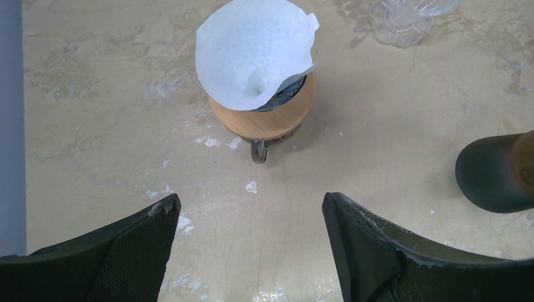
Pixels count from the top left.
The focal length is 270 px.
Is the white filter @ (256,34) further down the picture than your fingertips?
no
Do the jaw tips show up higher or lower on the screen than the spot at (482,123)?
lower
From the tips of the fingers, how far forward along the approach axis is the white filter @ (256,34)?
0.183 meters
